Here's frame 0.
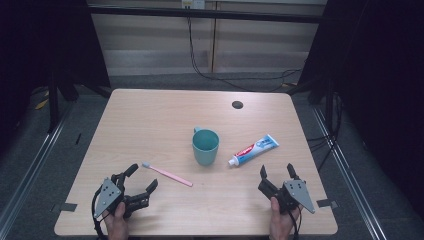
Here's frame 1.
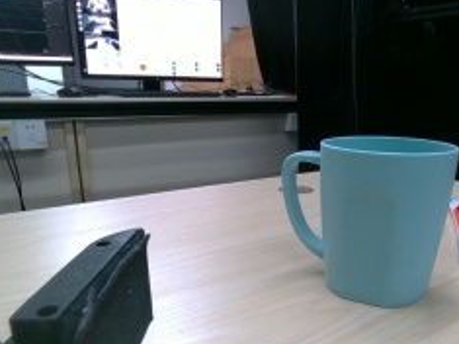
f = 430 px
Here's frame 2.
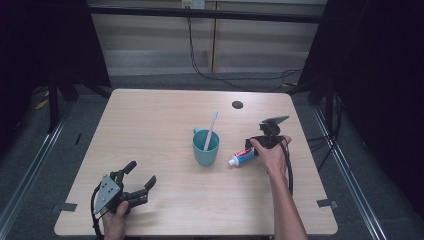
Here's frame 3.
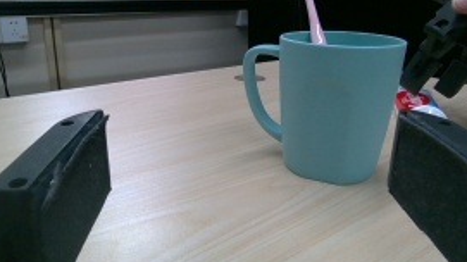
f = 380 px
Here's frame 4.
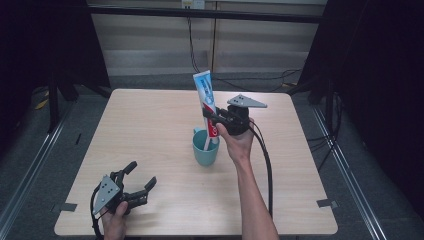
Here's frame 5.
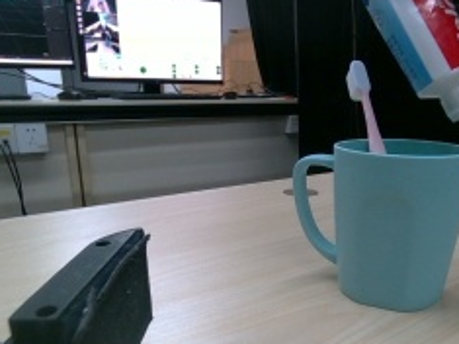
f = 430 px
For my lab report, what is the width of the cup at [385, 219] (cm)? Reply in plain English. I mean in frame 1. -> Maybe 11.1 centimetres.
